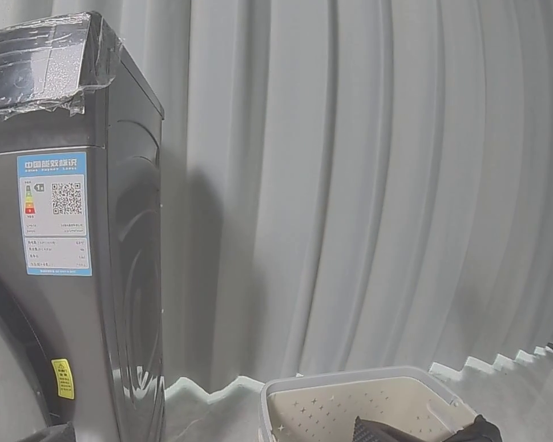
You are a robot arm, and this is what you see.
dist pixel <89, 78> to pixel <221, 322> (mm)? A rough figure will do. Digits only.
739
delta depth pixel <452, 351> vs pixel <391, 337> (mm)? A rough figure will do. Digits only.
155
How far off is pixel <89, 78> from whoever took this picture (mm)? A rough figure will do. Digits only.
204
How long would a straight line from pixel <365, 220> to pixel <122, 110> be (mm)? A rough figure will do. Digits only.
736
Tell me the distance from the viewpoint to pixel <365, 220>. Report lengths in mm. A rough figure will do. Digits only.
880
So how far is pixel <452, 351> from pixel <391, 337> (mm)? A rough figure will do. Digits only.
411
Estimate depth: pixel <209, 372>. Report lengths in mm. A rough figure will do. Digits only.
831
